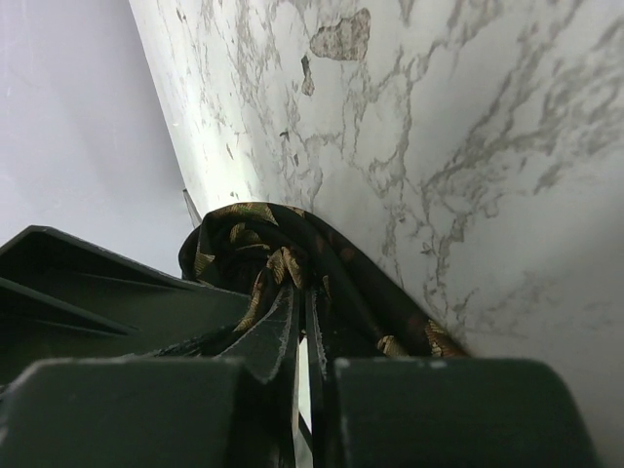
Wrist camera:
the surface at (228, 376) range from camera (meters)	0.033
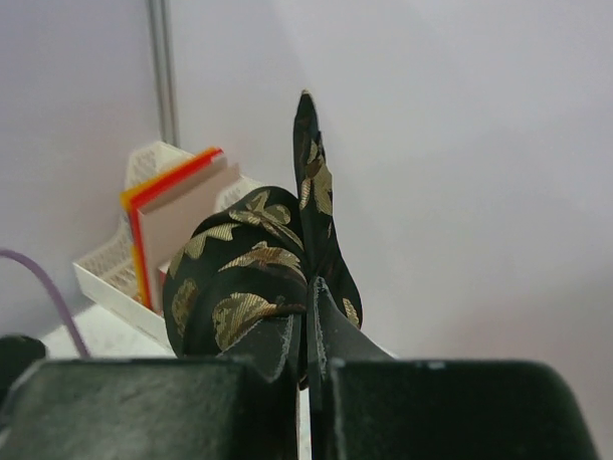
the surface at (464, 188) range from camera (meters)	0.576
